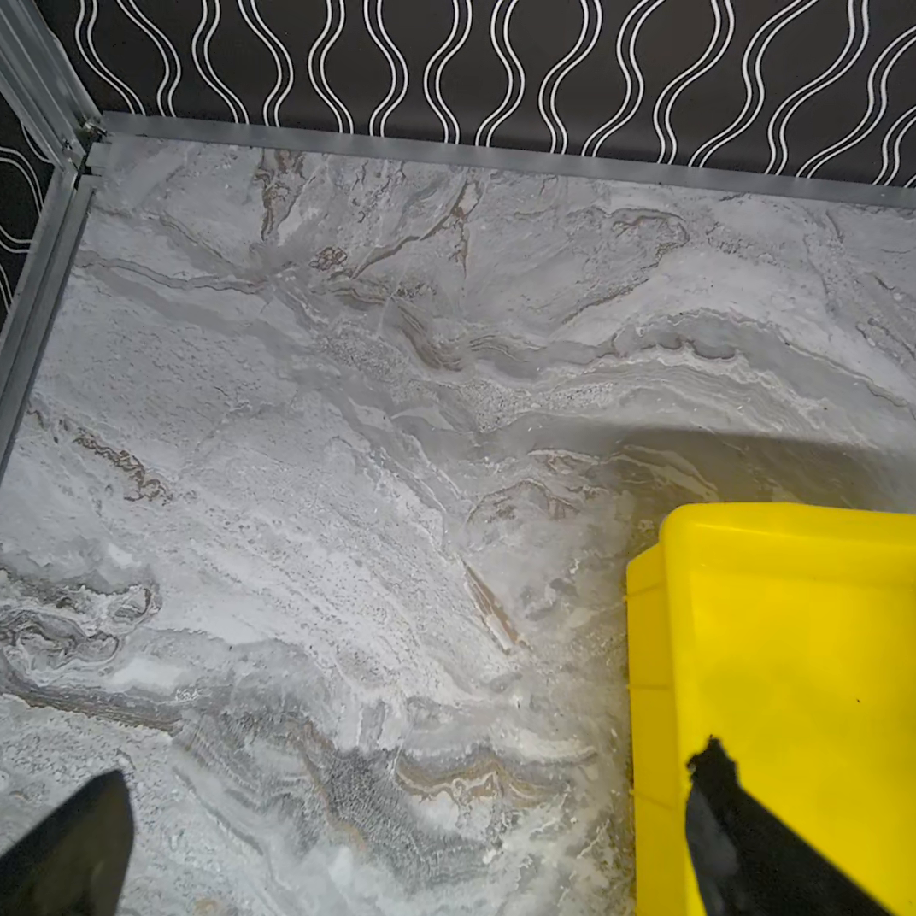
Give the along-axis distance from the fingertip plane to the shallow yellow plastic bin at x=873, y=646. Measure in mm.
Looks like 180 mm.
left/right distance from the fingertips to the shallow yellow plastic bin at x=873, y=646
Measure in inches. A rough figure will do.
That's 10 in right.
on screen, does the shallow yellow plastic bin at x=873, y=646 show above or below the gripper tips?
In the photo, the shallow yellow plastic bin at x=873, y=646 is above the gripper tips.
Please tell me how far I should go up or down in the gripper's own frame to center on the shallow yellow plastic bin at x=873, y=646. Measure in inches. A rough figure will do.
You'd move 5 in down.
